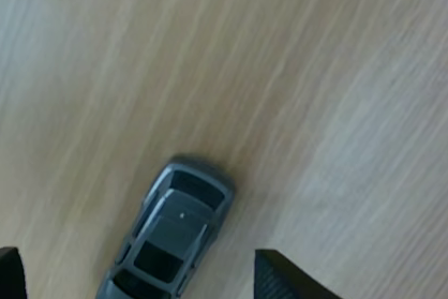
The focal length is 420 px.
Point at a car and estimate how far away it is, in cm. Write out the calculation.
Pixel: (187, 203)
Edges: (130, 229), (198, 263)
Apparent size = sqrt((198 - 130)**2 + (263 - 229)**2) = 76 px
Physical size ~ 2.5 cm
Depth = focal length * physical size / apparent size = 420 * 2.5 / 76 = 13.8 cm
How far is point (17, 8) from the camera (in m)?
0.132
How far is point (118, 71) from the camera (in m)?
0.136
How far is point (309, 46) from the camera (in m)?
0.131
